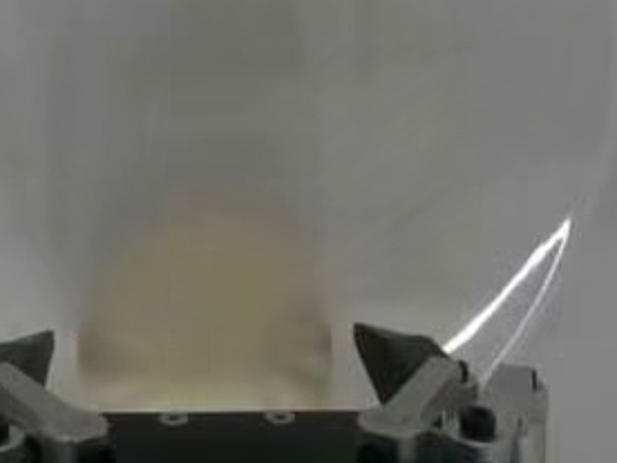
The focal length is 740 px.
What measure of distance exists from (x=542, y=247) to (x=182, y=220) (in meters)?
0.13

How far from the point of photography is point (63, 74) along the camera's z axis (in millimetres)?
219

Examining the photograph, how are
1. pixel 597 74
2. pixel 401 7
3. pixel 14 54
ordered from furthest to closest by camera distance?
pixel 597 74 > pixel 401 7 > pixel 14 54

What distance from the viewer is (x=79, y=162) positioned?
0.22m

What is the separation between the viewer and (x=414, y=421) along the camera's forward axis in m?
0.16

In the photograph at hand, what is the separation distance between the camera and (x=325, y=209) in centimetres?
25.3

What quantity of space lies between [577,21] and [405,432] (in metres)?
0.17

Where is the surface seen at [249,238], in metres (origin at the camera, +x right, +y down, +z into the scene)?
(-0.020, 0.002, 0.245)

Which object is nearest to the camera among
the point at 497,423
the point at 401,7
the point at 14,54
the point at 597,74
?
the point at 497,423

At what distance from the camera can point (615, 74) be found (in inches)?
10.94

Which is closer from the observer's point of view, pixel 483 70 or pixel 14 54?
pixel 14 54

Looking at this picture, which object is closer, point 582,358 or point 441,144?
point 441,144

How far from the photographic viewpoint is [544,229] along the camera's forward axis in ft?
0.91

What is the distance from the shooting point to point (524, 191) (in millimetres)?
273

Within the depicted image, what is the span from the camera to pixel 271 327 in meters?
0.25

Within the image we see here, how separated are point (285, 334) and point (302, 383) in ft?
0.06

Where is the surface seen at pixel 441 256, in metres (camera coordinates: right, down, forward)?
(0.044, 0.008, 0.269)

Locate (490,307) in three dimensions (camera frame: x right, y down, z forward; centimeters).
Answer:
(6.2, 2.6, 27.8)

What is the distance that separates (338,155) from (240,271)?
0.167 ft

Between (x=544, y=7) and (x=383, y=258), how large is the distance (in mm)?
101

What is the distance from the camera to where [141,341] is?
0.24 meters

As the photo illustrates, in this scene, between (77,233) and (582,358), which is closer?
(77,233)

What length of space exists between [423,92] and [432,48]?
1.5cm
